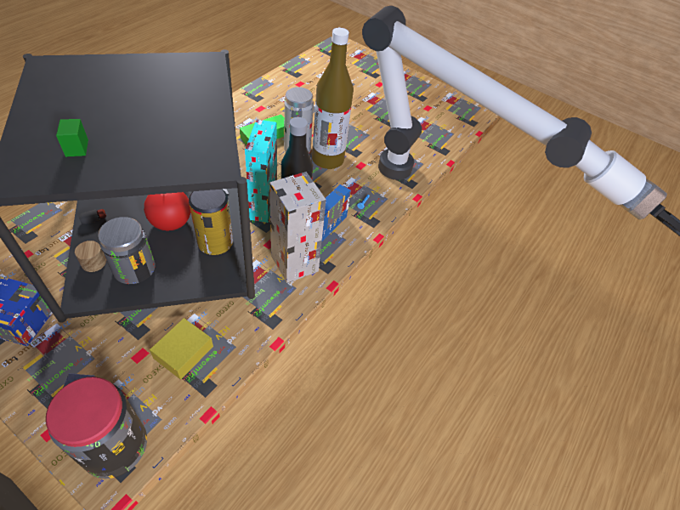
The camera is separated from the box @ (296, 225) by 30.9 inches.
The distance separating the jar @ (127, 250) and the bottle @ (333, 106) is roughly 19.0 inches.
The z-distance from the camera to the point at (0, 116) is 90.7 inches.
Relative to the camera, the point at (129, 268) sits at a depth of 31.9 inches.
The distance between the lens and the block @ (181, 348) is 30.1 inches.
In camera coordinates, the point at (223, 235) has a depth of 34.3 inches.
